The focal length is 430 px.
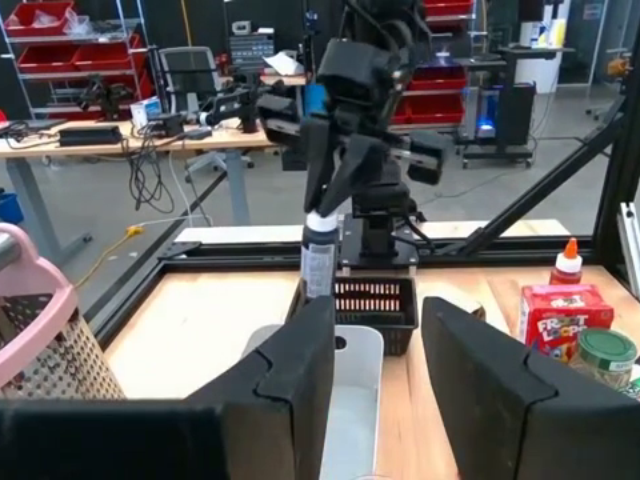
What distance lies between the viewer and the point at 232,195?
2.491m

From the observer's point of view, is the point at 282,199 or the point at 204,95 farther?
the point at 204,95

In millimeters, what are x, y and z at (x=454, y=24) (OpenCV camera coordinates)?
(1252, -2011, 3972)

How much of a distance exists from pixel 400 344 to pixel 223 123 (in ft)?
6.010

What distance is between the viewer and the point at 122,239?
2907 mm

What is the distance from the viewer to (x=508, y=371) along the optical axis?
65 millimetres

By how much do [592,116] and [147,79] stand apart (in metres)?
4.542

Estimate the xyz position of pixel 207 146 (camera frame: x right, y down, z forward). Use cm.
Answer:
(-50.4, -42.2, 196.7)

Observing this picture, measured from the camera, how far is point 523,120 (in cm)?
373.6

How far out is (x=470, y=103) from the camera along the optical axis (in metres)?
4.063

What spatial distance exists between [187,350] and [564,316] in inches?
17.28

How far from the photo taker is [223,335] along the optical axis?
0.587 m

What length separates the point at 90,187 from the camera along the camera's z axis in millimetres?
3922

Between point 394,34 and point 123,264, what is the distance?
2.587 metres

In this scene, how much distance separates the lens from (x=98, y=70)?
4.328 m

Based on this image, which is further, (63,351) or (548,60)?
(548,60)

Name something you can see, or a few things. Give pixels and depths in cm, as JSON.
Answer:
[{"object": "small bottle", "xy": [320, 264], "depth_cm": 44.4}]

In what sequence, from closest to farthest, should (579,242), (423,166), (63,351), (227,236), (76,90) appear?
(63,351) < (423,166) < (579,242) < (227,236) < (76,90)
